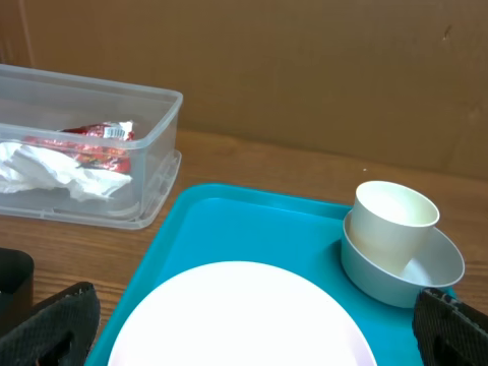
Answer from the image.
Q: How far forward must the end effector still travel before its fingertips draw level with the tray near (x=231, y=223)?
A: About 0.260 m
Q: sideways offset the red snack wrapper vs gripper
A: 0.157 m to the left
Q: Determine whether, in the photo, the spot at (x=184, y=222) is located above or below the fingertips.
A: Above
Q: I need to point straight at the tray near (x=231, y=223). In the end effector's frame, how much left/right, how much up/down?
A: 0.032 m to the left and 0.141 m down
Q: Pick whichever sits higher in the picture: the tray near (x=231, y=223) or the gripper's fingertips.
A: The tray near (x=231, y=223)
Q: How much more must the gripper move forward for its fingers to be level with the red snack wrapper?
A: About 0.226 m
